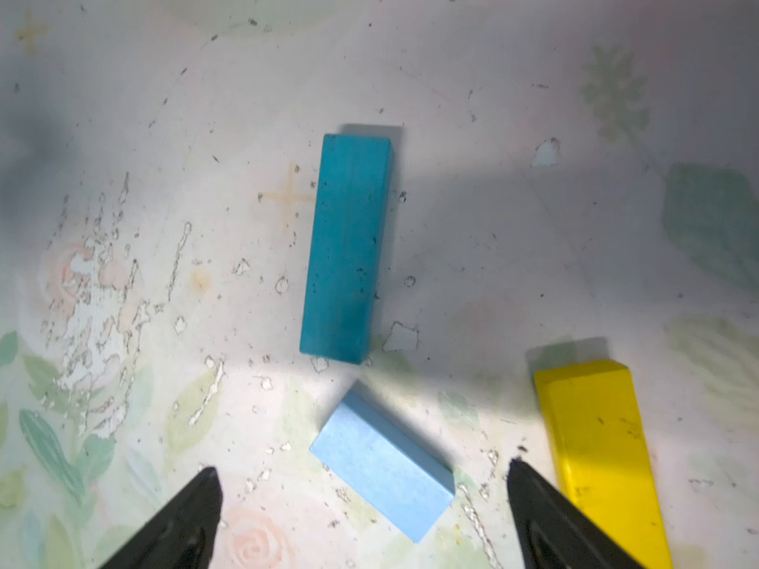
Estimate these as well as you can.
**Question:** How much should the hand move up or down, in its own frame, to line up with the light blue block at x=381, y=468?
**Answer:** down: 4.1 centimeters

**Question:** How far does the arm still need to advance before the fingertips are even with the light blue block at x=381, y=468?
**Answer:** ~3.1 centimeters

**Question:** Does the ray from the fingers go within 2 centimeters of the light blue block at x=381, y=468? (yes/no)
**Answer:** no

